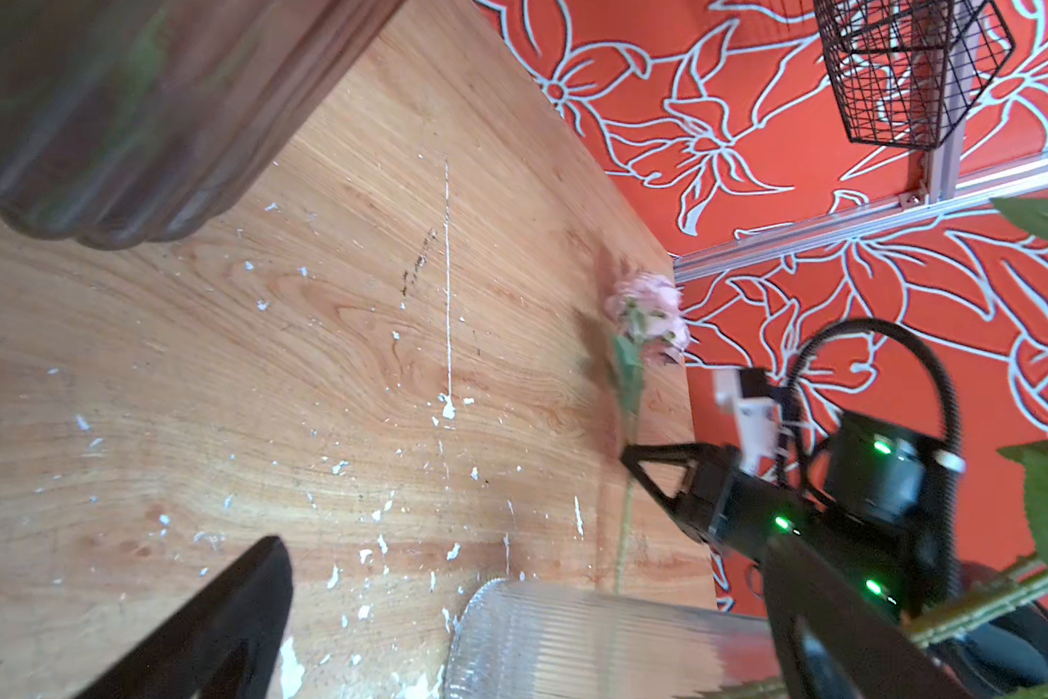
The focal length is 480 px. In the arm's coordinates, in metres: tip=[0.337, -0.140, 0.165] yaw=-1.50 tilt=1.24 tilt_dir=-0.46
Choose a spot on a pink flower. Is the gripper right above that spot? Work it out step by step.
Pink flower: at (647, 317)
Where the gripper would land: (161, 564)
Offset right in the image ~ 0.378 m
Offset up in the image ~ 0.212 m
Image right, in the arm's axes = (cos(yaw), sin(yaw)) = (cos(-1.50), sin(-1.50)) = (0.071, -0.997)
Image up, in the arm's axes = (-sin(yaw), cos(yaw)) = (0.997, 0.071)
Move = offset right * image right + offset up * image up = 0.378 * (0.071, -0.997) + 0.212 * (0.997, 0.071) = (0.238, -0.362) m
Goal = tip + move = (0.337, -0.140) + (0.238, -0.362) = (0.575, -0.502) m
Length of the move = sqrt(0.238**2 + (-0.362)**2) = 0.433 m
Lined up (within 0.02 m)? 0.433 >= 0.02, so no
